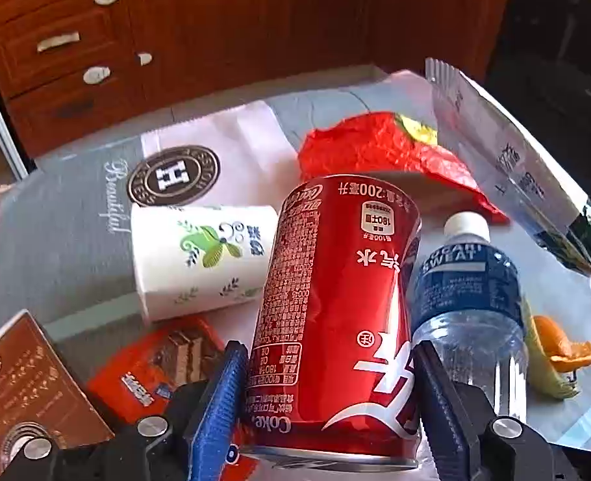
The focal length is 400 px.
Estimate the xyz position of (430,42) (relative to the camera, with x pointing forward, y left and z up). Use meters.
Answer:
(1.052, -0.397, 0.603)

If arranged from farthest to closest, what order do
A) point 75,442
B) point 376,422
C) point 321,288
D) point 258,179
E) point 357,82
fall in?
point 357,82
point 258,179
point 75,442
point 321,288
point 376,422

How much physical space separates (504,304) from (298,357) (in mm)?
125

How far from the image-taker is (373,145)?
0.899ft

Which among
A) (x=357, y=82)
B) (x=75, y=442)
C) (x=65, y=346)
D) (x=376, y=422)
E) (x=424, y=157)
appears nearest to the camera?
(x=376, y=422)

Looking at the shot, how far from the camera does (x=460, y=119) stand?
12.1cm

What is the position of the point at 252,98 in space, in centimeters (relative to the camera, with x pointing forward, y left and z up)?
(125.7, 14.5, 46.7)

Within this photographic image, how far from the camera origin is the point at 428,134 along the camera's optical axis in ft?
1.008

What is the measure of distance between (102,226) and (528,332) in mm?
308

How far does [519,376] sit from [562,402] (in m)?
0.075

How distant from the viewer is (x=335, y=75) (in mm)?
1339

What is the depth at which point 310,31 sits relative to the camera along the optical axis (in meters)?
1.172

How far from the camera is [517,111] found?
87.4cm

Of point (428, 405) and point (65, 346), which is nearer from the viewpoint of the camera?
point (428, 405)

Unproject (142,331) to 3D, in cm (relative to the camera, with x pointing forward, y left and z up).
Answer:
(22.8, 9.4, -5.5)

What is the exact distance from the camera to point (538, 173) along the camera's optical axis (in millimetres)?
105

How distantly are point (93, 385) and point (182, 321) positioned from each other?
66 millimetres

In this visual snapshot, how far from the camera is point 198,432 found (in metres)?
0.076

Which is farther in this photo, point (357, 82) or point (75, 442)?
point (357, 82)

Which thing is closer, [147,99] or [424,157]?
[424,157]

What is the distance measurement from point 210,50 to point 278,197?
0.972 metres

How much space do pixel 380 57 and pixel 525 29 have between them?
639mm

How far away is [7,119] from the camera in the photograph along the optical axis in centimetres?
89.0
